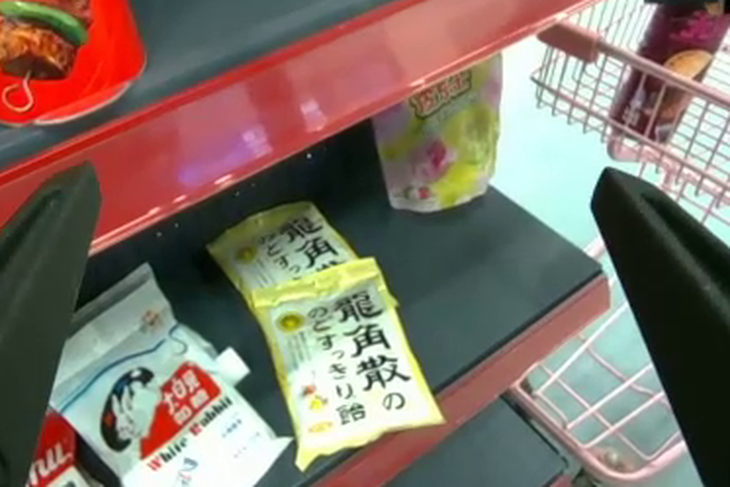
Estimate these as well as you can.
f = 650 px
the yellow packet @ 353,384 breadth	12 centimetres.
